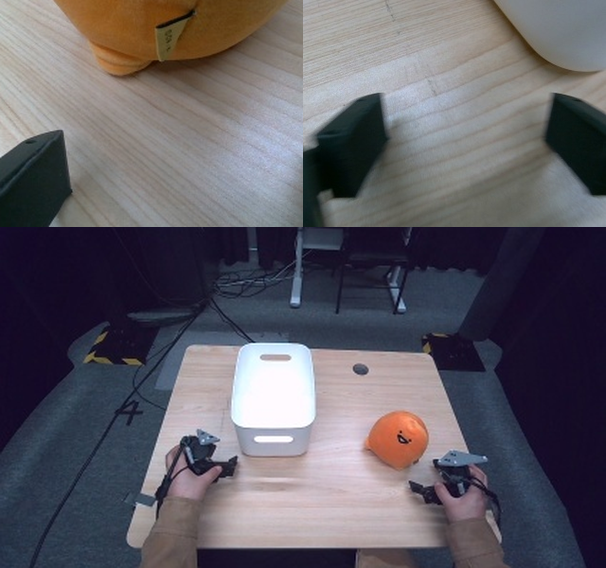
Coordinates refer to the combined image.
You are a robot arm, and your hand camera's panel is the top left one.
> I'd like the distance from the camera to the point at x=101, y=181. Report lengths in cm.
That's 9.8 centimeters.
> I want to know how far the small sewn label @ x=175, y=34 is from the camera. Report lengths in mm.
Depth: 77 millimeters.
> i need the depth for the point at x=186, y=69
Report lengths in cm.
Roughly 11.9 centimeters from the viewpoint.
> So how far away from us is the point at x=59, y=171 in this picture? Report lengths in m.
Its depth is about 0.078 meters.
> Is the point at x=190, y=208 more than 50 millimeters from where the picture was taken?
yes
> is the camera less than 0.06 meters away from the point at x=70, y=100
no
